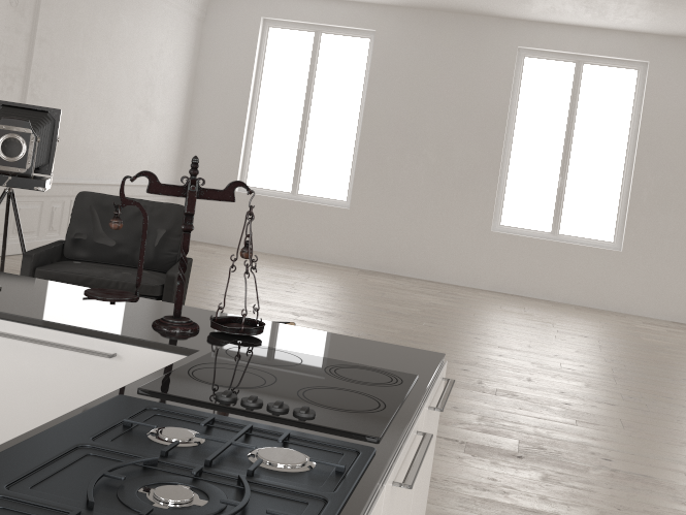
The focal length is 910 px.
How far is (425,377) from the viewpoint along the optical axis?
243cm

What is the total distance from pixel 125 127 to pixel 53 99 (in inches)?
73.5

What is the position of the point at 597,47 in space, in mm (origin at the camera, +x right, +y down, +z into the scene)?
(3522, -2885, 12360)

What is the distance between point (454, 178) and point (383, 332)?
514 cm

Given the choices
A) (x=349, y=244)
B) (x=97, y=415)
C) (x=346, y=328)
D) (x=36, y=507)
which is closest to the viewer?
(x=36, y=507)

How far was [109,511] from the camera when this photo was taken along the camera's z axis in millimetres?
1281

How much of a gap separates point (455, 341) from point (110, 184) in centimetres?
523

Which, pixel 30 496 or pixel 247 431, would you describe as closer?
pixel 30 496

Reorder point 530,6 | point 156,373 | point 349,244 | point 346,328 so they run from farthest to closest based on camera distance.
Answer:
1. point 349,244
2. point 530,6
3. point 346,328
4. point 156,373

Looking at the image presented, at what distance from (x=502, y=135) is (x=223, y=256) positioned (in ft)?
13.9

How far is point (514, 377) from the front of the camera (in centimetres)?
712

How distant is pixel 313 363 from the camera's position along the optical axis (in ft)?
7.73

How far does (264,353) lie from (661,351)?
8.01 m

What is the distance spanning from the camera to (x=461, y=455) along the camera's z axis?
4894 mm

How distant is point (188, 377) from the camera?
204 centimetres

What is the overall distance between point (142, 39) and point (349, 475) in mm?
10833

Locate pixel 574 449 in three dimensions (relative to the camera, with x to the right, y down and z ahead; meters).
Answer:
(1.32, 1.08, 5.34)

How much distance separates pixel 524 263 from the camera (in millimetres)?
12768

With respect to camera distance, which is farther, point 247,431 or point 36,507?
point 247,431

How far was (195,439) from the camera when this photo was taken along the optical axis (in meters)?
1.64

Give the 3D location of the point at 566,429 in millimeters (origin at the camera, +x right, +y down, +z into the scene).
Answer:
(1380, 1053, 5760)

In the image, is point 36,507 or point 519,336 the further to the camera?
point 519,336

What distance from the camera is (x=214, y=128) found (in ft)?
44.4
